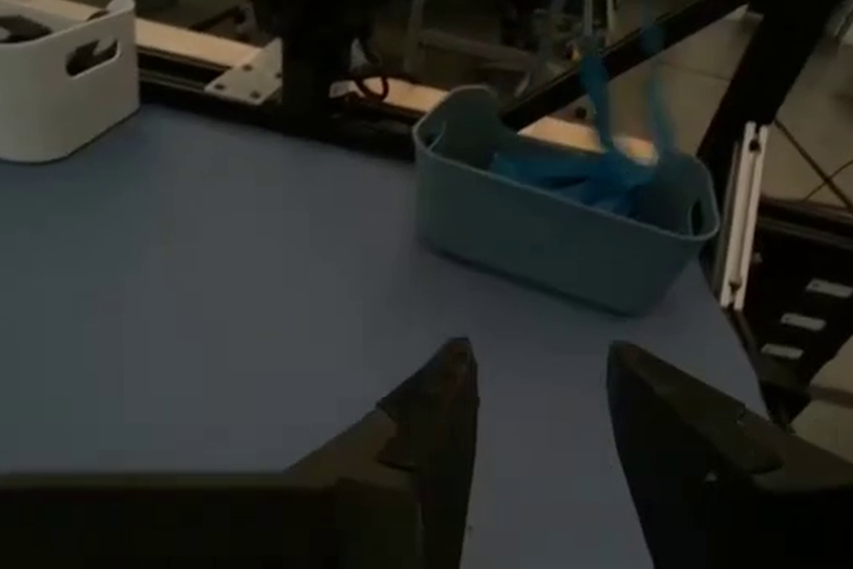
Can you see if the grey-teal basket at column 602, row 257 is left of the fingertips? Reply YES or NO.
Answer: NO
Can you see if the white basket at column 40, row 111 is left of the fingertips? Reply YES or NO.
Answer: YES
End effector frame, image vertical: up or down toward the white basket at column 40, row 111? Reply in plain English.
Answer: Up, toward the white basket at column 40, row 111.
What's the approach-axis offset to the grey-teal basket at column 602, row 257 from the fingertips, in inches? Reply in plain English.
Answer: Estimated 8.9in.
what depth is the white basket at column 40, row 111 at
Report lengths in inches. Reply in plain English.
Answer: The depth is 13.5in.
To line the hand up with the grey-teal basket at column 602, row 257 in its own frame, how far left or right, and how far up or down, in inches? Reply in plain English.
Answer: It's 2.2in to the right and 1.9in down in the gripper's frame.
